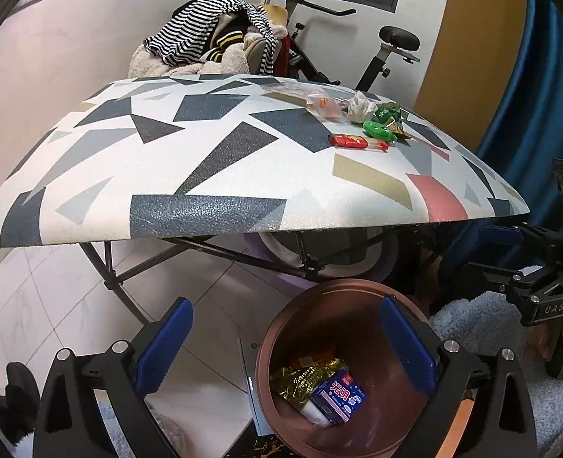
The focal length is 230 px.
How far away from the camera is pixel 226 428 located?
1.256 ft

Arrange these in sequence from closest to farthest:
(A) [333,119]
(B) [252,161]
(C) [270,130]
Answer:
(B) [252,161] < (C) [270,130] < (A) [333,119]

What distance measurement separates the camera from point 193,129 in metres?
0.241

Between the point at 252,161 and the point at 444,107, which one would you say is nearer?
the point at 252,161

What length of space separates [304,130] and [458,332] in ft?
1.320

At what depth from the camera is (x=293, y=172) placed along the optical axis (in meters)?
0.201

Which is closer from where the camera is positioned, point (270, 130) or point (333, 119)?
point (270, 130)

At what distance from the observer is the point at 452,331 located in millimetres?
297

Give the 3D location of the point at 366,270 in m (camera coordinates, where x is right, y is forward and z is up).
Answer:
(0.197, 0.509, -0.096)

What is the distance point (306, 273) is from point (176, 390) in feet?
1.407

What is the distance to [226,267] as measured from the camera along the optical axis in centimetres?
69.6

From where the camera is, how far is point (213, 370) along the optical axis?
1.583 ft

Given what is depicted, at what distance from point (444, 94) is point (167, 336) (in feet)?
3.059

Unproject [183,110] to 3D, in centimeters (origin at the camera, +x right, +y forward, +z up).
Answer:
(-14.1, 28.5, 17.0)

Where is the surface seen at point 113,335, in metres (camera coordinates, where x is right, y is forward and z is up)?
(-0.462, 0.471, -0.290)

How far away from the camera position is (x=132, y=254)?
662 mm

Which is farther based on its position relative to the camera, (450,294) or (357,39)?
(357,39)

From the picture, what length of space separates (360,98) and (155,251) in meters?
0.711

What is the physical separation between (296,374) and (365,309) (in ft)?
0.640

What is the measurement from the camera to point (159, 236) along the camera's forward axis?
5.71 inches

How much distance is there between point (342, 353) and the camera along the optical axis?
422 millimetres

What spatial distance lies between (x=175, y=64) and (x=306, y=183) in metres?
0.917

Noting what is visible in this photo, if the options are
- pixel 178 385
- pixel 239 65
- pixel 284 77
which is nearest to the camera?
pixel 178 385
